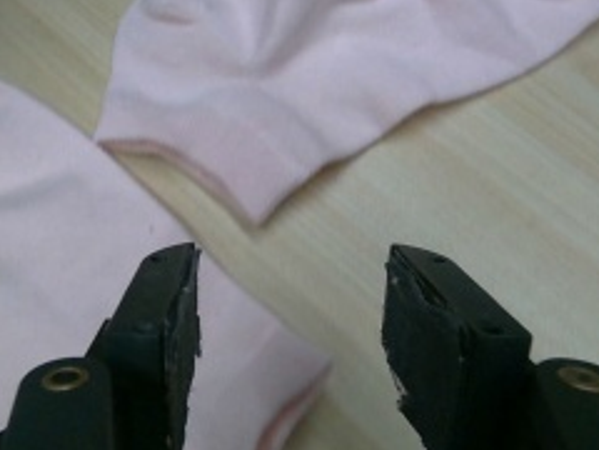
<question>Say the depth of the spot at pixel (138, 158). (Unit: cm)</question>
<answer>17.2 cm, roughly.</answer>
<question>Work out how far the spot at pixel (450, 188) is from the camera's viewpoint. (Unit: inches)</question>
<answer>Maybe 6.7 in.</answer>
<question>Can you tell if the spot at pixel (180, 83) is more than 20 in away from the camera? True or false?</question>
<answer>False.</answer>
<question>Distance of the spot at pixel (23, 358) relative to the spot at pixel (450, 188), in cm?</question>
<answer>I'd say 13.5 cm.</answer>
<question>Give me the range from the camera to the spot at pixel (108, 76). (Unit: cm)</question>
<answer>It's 18.3 cm away.</answer>
